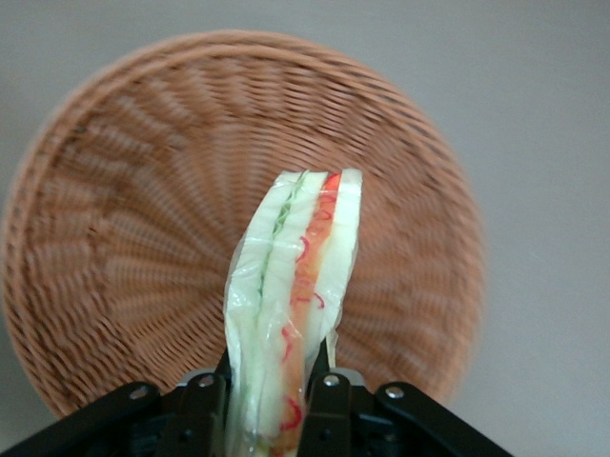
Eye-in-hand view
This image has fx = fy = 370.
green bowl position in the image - green bowl not found
3D distance between the spot at pixel (183,356) and the spot at pixel (187,275) - 6 centimeters
the spot at pixel (11,145) depth estimate - 27 centimeters
